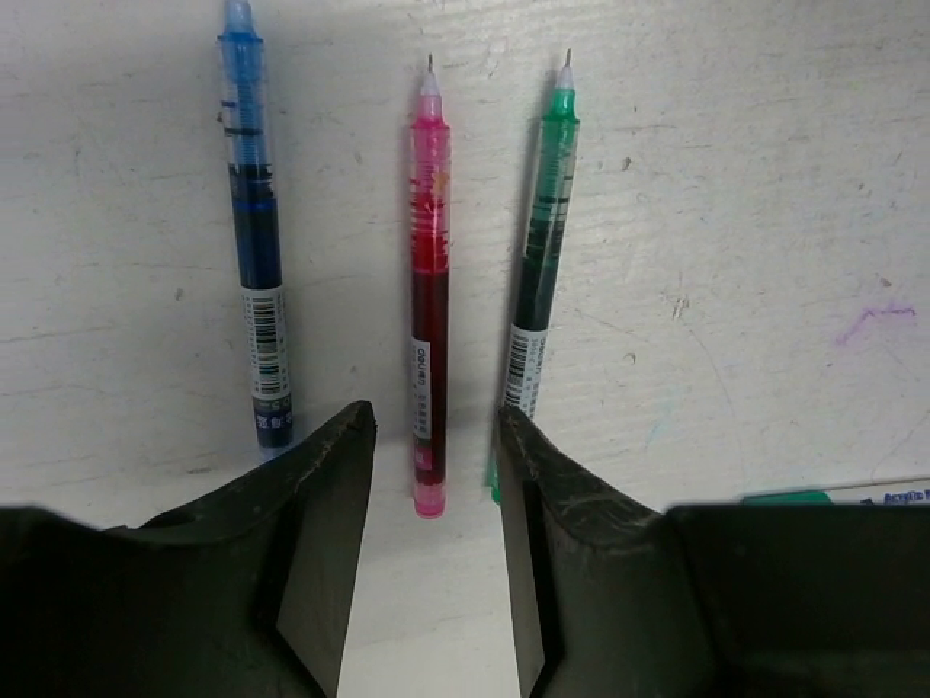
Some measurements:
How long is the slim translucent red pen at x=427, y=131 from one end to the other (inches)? End to end, the slim translucent red pen at x=427, y=131 spans about 4.9 inches.
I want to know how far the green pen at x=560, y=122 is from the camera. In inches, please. The distance from the camera to the green pen at x=560, y=122 is 5.1 inches.
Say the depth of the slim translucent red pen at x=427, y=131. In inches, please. The z-distance from the camera to the slim translucent red pen at x=427, y=131 is 4.9 inches.
